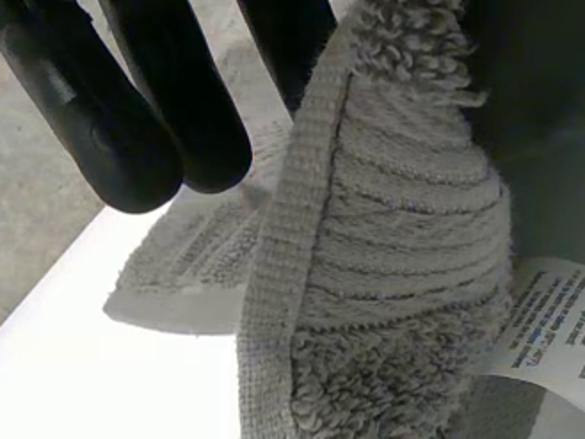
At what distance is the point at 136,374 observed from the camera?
334mm

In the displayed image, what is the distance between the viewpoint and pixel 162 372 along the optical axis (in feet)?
1.017

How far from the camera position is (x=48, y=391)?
41.4cm

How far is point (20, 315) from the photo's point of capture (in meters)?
0.609

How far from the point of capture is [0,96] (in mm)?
599

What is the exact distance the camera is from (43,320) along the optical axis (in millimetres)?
534

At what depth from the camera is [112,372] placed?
0.357m
